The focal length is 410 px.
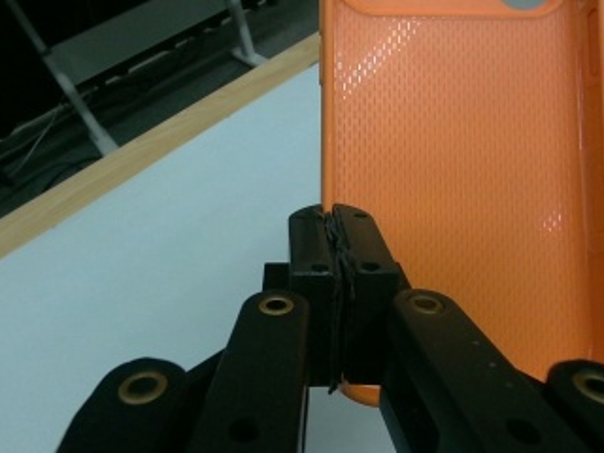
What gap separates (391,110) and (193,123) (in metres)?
0.40

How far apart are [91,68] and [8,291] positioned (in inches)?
57.52

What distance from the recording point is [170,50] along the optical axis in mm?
2100

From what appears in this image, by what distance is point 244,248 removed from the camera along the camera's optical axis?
0.30 metres

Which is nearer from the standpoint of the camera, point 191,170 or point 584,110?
point 584,110

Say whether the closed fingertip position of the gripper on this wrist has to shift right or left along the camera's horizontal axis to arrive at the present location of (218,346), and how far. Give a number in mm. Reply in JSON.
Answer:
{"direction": "left", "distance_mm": 58}

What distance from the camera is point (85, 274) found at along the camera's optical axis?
314mm

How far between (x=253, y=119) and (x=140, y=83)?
5.895 ft

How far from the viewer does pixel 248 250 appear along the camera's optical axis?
0.991 ft

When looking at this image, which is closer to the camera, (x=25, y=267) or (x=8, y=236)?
(x=25, y=267)

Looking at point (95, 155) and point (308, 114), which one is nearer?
point (308, 114)

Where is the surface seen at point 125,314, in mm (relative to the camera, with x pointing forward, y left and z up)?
(283, 124, -62)

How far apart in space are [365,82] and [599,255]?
2.96 inches

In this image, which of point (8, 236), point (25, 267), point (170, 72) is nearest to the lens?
point (25, 267)

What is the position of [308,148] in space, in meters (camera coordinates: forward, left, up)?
(0.367, -0.005, 0.070)

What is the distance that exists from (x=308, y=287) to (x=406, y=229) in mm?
45

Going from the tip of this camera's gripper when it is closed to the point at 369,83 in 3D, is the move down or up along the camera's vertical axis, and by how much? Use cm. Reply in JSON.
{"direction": "up", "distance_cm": 4.4}

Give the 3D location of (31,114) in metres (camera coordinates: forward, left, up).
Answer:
(1.844, 1.254, 0.520)

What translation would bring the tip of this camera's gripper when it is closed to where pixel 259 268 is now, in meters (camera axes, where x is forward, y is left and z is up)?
(0.175, 0.036, -0.022)

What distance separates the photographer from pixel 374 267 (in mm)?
68

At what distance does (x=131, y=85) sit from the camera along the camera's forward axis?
1.95 metres

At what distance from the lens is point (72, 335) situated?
0.914 ft

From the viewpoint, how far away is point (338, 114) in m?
0.10

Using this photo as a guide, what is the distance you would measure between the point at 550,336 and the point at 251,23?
7.778 feet

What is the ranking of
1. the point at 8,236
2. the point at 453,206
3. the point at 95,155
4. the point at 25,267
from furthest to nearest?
the point at 95,155
the point at 8,236
the point at 25,267
the point at 453,206

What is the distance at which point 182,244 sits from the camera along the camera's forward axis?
0.32 m

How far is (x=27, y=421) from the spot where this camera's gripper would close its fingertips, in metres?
0.24
